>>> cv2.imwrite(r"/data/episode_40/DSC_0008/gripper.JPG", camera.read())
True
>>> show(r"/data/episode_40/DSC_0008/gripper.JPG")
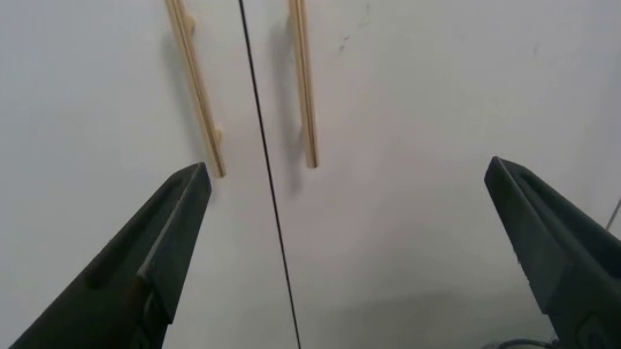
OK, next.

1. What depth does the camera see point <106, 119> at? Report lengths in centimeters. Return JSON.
{"result_cm": 29.4}
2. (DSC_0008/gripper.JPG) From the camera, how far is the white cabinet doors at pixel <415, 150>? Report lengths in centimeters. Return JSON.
{"result_cm": 35.6}
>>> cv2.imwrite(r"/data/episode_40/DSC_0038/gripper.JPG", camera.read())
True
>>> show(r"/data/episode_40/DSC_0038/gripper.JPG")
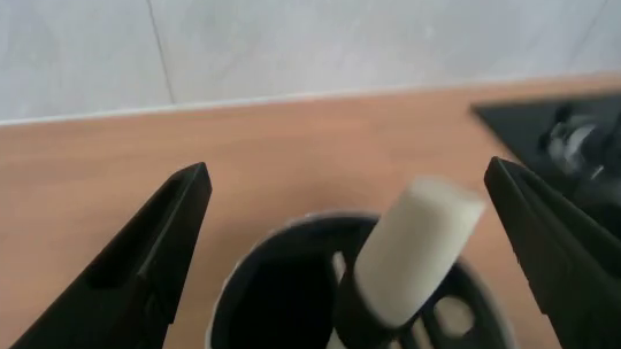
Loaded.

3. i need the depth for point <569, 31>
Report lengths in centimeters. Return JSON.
{"result_cm": 63.3}
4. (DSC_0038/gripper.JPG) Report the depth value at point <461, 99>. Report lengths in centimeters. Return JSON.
{"result_cm": 71.5}
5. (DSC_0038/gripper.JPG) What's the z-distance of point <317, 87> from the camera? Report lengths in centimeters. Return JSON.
{"result_cm": 68.5}
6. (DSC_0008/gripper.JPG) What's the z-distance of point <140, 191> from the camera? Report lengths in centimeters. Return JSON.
{"result_cm": 33.5}
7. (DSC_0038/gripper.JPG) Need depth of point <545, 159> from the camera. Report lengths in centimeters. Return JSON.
{"result_cm": 52.9}
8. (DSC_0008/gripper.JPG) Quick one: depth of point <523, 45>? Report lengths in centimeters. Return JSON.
{"result_cm": 31.2}
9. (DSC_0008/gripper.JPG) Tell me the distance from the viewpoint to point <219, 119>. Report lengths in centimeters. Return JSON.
{"result_cm": 31.2}
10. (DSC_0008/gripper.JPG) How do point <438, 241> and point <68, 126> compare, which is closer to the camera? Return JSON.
{"result": "point <68, 126>"}
